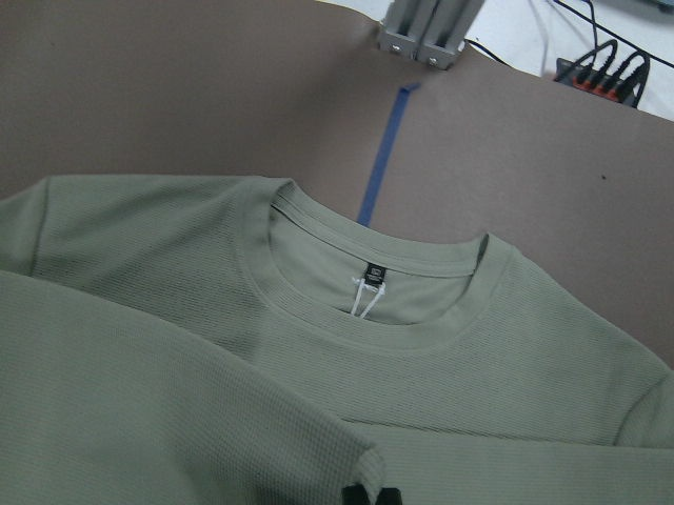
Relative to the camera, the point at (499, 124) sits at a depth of 0.43 metres.
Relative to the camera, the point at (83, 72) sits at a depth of 0.40 metres.
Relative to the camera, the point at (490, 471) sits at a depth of 0.35 metres.
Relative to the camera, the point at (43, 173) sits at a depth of 0.38 metres.
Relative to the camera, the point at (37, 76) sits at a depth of 0.40 metres.
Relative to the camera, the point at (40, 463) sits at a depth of 0.25 metres.
